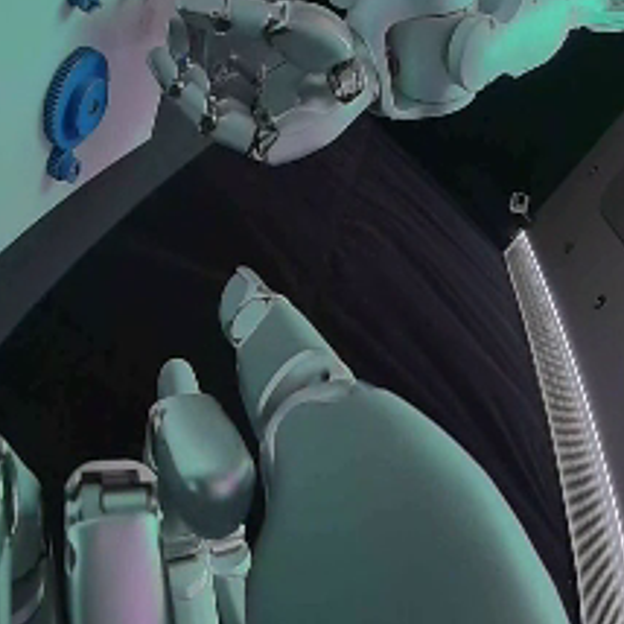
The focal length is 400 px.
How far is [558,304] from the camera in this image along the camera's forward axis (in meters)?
2.233

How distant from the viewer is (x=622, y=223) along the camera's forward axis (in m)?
2.006

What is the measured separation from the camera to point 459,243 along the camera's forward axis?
7.379ft

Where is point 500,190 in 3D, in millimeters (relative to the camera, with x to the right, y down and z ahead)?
(1462, -820, 2930)

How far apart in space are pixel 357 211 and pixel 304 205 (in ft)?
1.012

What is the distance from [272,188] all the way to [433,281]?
787 millimetres

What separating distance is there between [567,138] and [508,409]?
7.080ft

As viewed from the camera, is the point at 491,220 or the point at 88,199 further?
the point at 491,220

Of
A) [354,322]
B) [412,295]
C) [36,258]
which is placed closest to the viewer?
[36,258]

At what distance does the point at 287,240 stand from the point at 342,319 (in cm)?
24.0

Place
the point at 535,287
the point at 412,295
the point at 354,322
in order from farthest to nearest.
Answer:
the point at 535,287 → the point at 412,295 → the point at 354,322

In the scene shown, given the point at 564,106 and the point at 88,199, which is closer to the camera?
the point at 88,199

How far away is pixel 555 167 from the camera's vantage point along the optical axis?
2.774 m

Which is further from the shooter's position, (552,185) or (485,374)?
(552,185)

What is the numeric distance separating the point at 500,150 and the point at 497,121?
0.184 metres

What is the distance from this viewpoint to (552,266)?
2458 mm

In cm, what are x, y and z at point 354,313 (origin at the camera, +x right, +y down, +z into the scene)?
(12.1, 0.2, 113.7)

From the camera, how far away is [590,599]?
42.98 inches

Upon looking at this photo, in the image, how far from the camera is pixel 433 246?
6.241ft

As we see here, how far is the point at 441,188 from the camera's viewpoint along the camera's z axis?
274.6 cm

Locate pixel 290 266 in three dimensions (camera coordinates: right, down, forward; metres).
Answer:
(-0.058, -0.098, 1.071)

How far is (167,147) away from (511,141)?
2957 mm

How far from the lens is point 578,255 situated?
226.7 cm
